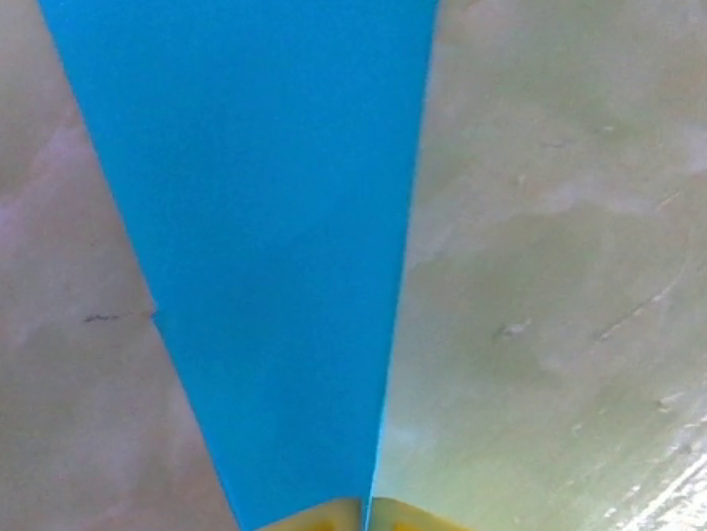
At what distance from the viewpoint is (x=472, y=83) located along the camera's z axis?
4.57 inches

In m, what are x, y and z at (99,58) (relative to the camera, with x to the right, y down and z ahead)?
(-0.050, -0.041, 0.125)

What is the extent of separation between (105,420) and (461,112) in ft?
0.290

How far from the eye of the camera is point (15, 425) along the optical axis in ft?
0.392

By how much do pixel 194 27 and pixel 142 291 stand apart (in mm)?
51

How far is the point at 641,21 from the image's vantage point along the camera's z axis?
0.113 metres

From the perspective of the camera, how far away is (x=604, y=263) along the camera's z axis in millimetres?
109

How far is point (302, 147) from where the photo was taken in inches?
4.56

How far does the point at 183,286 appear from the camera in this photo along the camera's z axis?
0.383 feet

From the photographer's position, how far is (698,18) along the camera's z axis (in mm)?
112

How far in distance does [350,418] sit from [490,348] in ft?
0.090

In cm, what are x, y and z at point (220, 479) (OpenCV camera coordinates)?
(-2.5, 3.9, 11.3)

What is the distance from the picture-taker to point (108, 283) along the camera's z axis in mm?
121

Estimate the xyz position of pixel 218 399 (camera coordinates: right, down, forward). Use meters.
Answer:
(-0.025, 0.025, 0.113)

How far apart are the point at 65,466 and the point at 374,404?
2.39 inches

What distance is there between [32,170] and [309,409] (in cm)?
7.4

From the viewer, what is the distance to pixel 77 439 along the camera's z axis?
117 mm

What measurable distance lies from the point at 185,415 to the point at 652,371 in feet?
0.275
